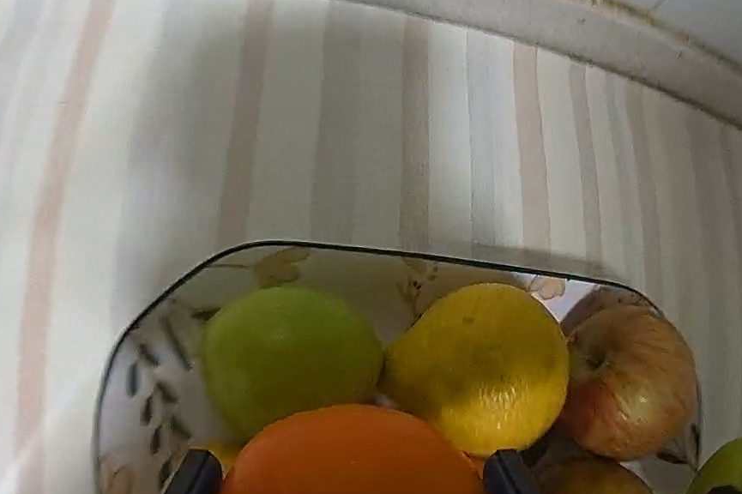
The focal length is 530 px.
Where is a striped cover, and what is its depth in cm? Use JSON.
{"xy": [20, 218], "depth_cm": 19.4}
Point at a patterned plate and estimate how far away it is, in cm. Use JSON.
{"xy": [141, 372], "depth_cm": 18.0}
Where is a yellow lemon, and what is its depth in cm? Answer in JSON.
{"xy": [479, 368], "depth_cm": 16.2}
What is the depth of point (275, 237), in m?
0.218
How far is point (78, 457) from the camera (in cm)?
19.1
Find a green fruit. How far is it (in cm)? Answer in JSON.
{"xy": [291, 359], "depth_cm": 15.8}
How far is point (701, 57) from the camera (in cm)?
24.1
